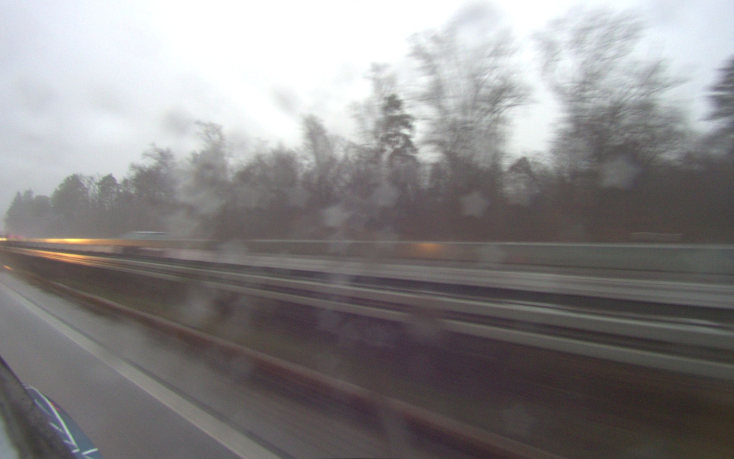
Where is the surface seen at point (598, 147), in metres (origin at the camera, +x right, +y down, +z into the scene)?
(16.83, -5.61, 27.09)

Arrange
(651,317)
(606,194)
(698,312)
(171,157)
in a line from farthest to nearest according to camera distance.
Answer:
1. (171,157)
2. (606,194)
3. (651,317)
4. (698,312)

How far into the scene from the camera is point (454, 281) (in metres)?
3.99

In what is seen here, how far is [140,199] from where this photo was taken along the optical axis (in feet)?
221

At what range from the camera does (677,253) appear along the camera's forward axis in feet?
8.78

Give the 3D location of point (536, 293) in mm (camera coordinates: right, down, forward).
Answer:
(1730, 624, 3778)

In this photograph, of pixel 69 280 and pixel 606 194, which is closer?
pixel 69 280

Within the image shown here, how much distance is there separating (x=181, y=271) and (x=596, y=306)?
22.5 ft

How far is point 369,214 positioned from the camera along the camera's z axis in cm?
446

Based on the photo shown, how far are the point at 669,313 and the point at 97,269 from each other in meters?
12.9

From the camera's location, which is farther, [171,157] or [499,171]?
[171,157]

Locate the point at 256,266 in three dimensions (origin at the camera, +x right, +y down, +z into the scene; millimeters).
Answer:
(-1863, 651, 6762)

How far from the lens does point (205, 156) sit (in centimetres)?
6005

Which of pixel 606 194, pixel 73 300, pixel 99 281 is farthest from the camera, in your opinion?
pixel 606 194

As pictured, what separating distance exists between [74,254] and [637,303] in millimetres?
17693

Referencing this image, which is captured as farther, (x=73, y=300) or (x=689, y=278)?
(x=73, y=300)

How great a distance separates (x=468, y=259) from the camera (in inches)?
145

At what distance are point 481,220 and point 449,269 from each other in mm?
30435

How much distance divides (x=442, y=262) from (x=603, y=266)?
1361 millimetres

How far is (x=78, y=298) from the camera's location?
9.32 metres

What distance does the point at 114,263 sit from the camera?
397 inches

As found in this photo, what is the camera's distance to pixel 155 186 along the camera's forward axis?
70.4m

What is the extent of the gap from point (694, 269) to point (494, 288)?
5.23ft
